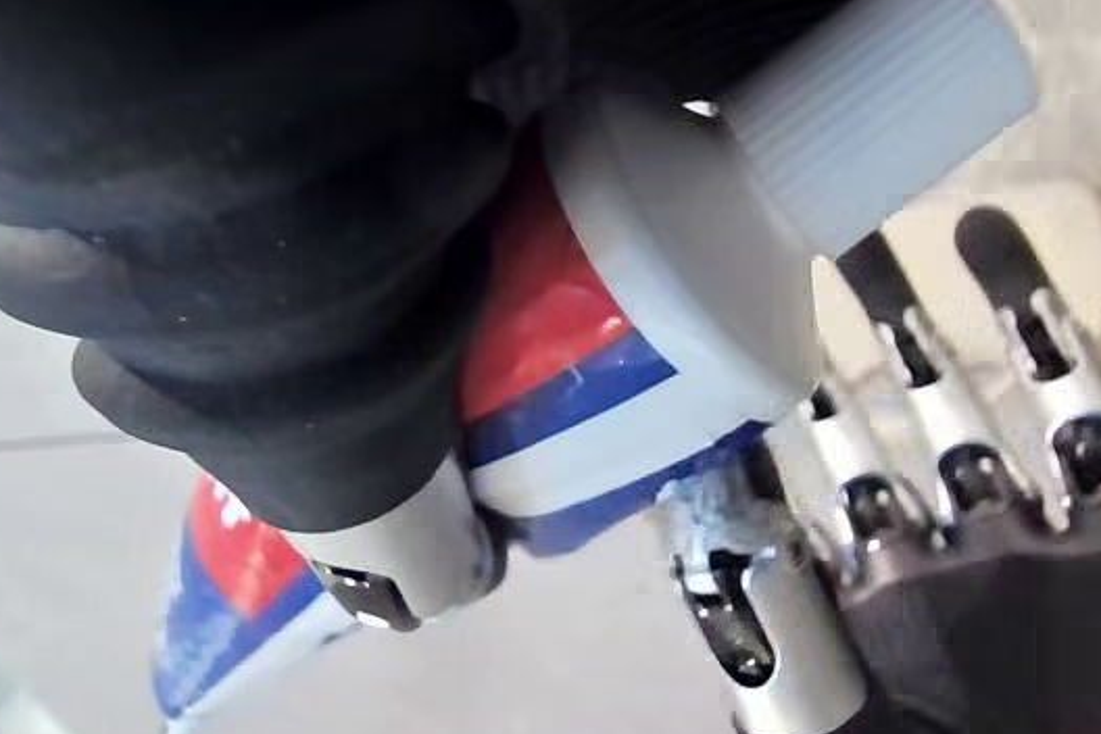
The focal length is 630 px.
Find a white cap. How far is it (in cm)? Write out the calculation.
Location: (853, 119)
Opposite edges: (823, 24), (938, 178)
Apparent size = sqrt((938 - 823)^2 + (178 - 24)^2) = 192 px
Real size ≈ 2.4 cm
Distance = focal length * real size / apparent size = 630 * 2.4 / 192 = 7.9 cm
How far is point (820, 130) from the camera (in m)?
0.077
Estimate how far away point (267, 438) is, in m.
0.065
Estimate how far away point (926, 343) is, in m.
0.169
